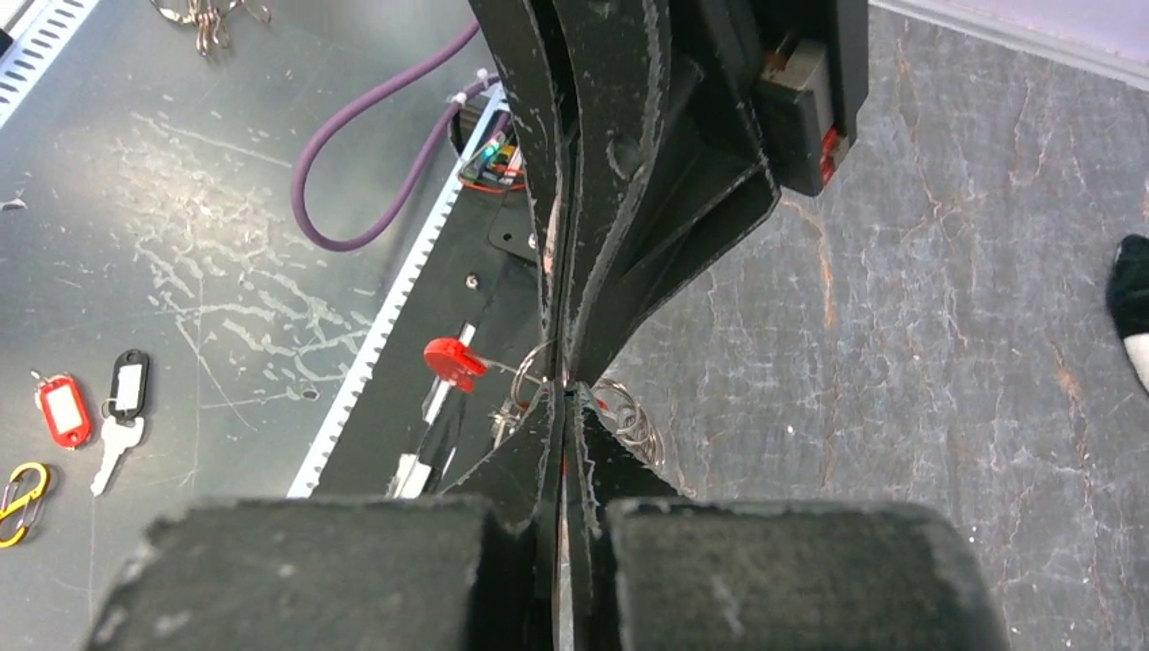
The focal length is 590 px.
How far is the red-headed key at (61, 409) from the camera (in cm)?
40.4
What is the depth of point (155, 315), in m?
0.41
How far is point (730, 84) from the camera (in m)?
0.11
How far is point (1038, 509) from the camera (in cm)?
38.1
